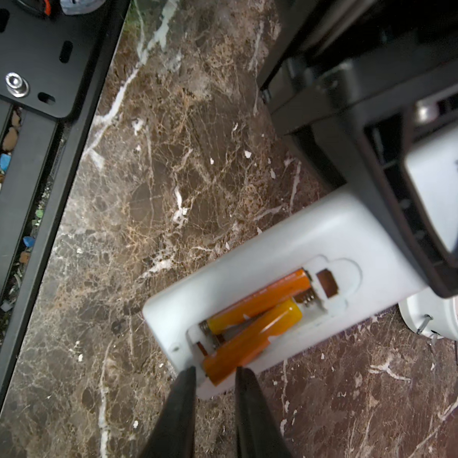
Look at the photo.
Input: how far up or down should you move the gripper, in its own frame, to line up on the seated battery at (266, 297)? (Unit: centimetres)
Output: In the gripper's frame, the vertical correction needed to align with the seated battery at (266, 297) is 2.4 cm up.
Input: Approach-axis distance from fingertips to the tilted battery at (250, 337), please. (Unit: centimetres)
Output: The fingertips would come level with the tilted battery at (250, 337) after a forward move of 1.0 cm.
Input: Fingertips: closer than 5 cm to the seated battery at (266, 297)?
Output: yes
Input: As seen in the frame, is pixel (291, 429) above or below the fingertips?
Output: In the frame, pixel (291, 429) is below the fingertips.
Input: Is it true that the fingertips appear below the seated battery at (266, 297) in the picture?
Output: Yes.
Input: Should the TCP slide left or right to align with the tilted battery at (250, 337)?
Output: In this image, the tilted battery at (250, 337) sits on the gripper's right.
